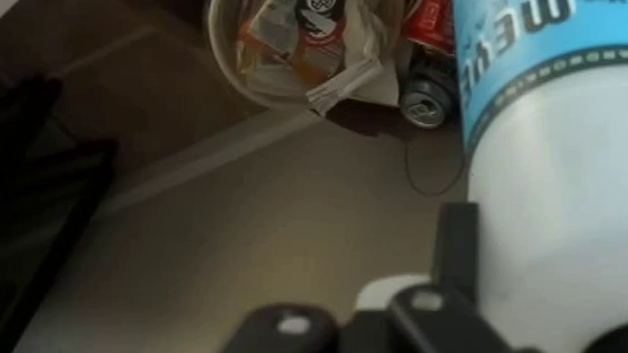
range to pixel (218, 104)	1.4m
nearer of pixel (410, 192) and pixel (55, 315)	Pixel (410, 192)
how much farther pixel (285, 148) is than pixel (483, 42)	1.2m
